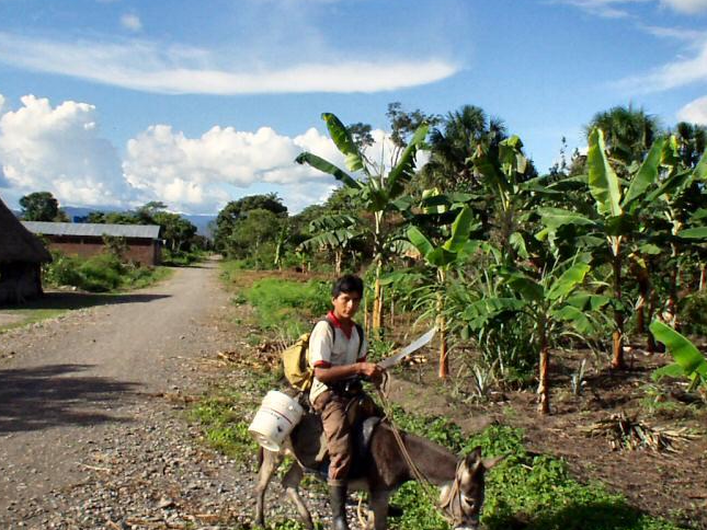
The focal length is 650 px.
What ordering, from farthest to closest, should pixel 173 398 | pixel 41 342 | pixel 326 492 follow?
pixel 41 342 → pixel 173 398 → pixel 326 492

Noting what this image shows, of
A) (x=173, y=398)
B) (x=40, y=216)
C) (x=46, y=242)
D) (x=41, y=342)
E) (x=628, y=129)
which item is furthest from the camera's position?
(x=40, y=216)

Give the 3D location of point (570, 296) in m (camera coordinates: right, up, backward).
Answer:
(2.56, -0.37, -7.68)

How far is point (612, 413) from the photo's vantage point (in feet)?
24.0

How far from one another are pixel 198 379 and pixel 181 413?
5.98 feet

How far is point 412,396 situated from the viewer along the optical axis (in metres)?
8.05

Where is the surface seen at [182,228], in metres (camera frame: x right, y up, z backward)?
(-17.90, 3.85, -68.44)

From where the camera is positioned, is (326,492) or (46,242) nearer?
(326,492)

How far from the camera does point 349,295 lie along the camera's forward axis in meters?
4.20

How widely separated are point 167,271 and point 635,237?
35.1 m

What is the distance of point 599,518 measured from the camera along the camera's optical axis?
466cm

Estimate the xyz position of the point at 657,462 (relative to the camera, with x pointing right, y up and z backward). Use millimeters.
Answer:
(2801, -1824, -6050)

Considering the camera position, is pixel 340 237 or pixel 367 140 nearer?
pixel 340 237

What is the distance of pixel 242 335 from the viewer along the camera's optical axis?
13936 millimetres

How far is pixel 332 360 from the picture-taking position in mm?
4264

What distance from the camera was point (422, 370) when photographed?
953 centimetres

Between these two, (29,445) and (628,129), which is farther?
(628,129)

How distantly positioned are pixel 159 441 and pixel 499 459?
410 cm

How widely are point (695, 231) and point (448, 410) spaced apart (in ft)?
13.4

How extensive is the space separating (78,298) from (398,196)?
1441 cm

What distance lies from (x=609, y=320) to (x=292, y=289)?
44.4ft

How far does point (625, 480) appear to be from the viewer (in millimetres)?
5621

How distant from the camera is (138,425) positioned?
23.6ft
